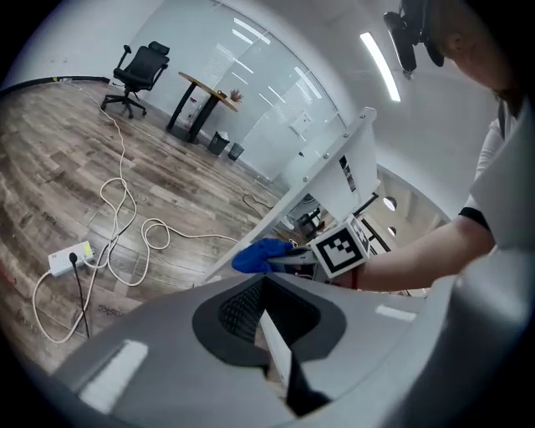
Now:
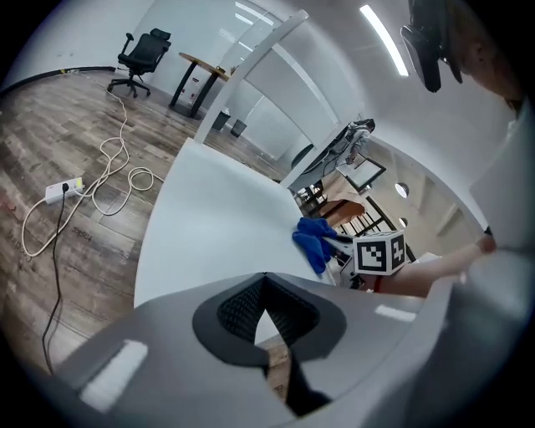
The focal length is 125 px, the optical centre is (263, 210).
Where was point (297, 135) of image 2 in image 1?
[291, 157]
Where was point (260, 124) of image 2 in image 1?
[257, 147]
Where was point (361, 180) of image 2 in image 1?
[357, 206]
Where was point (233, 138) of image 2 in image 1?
[231, 162]
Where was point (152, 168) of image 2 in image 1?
[164, 218]
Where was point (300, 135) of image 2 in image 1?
[295, 156]
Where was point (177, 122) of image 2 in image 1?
[177, 150]
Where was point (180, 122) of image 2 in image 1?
[180, 150]
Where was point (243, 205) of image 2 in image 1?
hidden
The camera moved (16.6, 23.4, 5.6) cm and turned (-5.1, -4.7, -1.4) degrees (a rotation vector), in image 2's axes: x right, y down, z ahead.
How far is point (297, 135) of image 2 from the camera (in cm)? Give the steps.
In image 1: (291, 157)
Lens distortion: too large to triangulate
Estimated depth ≈ 261.2 cm
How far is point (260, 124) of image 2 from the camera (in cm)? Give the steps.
In image 1: (257, 147)
Lens distortion: too large to triangulate
Estimated depth ≈ 236.5 cm
